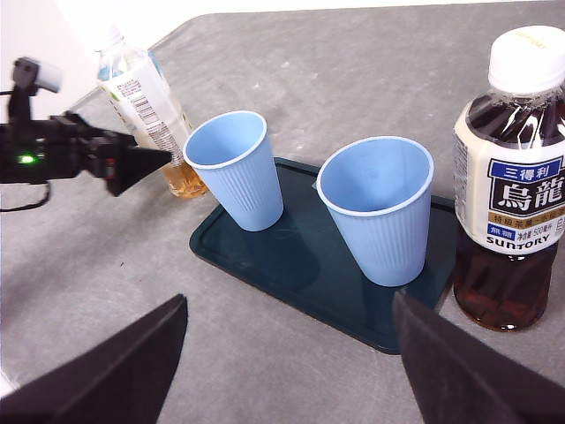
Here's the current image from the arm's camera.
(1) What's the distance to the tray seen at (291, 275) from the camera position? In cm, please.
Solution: 36.5cm from the camera.
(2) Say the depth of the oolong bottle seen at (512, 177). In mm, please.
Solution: 187mm from the camera.
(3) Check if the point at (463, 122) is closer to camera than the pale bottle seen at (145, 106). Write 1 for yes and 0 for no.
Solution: 1
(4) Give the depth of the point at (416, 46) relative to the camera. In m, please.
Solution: Maybe 0.563m.
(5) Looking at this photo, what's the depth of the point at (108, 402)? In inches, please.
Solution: That's 3.1in.
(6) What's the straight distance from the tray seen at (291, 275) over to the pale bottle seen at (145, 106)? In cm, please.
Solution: approx 21.4cm
